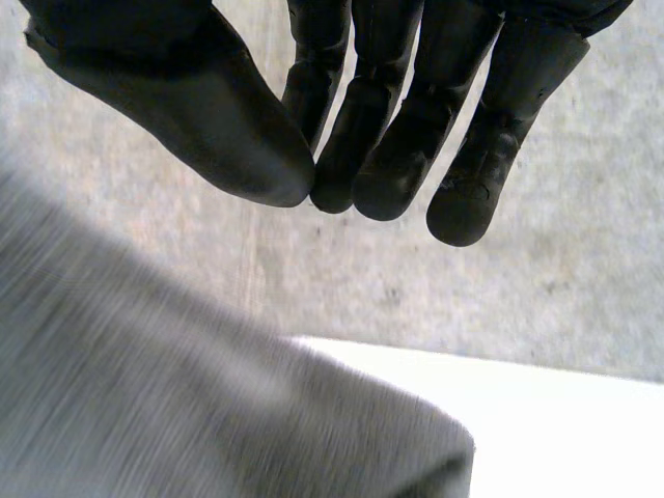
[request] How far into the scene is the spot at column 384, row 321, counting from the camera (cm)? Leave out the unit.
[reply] 56.4
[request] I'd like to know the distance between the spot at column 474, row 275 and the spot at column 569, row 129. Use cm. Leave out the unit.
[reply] 22.0
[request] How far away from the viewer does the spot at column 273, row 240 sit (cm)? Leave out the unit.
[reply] 59.1
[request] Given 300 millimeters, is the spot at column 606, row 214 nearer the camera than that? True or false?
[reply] False.
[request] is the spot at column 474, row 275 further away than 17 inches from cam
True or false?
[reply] True.
